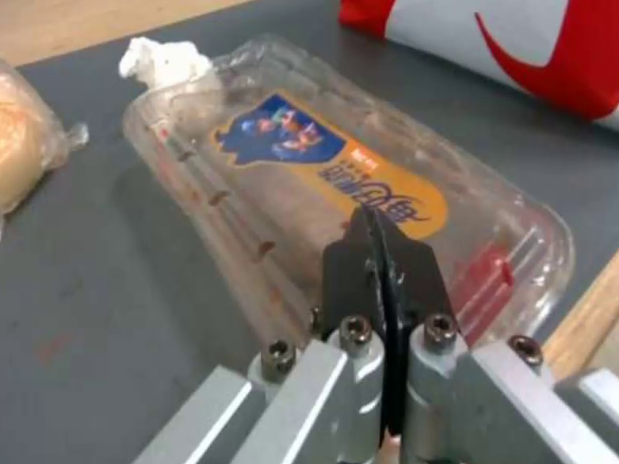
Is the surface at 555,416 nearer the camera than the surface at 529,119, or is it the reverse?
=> surface at 555,416
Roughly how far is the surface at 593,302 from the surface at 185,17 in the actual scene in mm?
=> 396
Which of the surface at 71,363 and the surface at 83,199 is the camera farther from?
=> surface at 83,199
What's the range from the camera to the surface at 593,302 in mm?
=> 156
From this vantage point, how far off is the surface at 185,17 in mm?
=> 402
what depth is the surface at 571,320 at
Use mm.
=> 153
